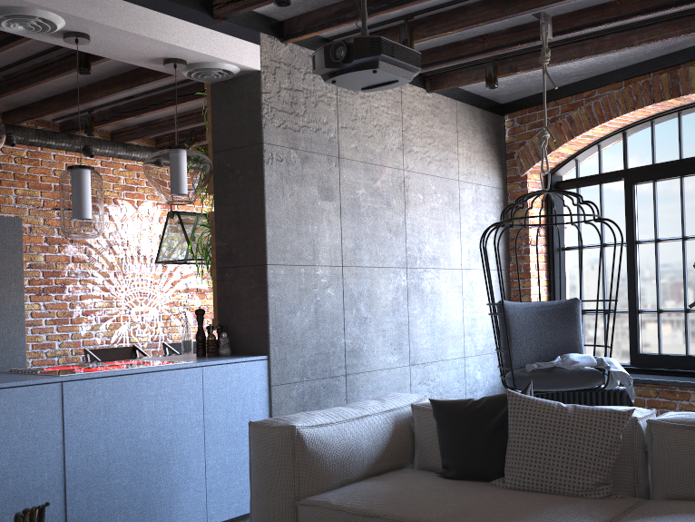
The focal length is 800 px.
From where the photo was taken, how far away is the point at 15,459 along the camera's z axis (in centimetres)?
320

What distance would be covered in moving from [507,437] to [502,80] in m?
3.59

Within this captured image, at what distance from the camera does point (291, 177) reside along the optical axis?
4633 mm

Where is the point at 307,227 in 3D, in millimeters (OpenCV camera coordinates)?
(-237, -195, 4717)

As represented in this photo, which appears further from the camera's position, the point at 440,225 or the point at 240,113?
the point at 440,225

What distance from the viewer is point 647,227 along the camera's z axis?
4210 cm

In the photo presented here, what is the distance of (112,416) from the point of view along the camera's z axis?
3.58 meters

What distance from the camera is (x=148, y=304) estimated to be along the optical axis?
24.6 ft

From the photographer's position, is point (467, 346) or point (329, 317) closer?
point (329, 317)

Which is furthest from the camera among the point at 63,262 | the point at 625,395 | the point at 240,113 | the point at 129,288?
the point at 129,288

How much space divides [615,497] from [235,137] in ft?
9.19

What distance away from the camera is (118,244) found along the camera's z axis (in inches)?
287

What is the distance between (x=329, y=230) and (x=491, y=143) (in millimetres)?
2280

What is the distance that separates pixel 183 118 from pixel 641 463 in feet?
15.7

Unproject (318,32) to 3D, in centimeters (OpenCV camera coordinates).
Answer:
(-16, -125, 448)

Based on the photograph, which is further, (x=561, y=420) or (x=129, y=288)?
(x=129, y=288)

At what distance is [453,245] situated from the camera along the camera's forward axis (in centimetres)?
604

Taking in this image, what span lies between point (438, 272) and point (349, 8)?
2.19 m

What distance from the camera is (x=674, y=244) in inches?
1633

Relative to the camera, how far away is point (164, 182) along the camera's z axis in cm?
410

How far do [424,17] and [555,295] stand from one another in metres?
2.90

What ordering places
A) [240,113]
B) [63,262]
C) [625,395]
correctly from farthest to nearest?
[63,262]
[625,395]
[240,113]

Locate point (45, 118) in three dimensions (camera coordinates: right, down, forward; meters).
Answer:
(-2.52, -1.19, 6.72)
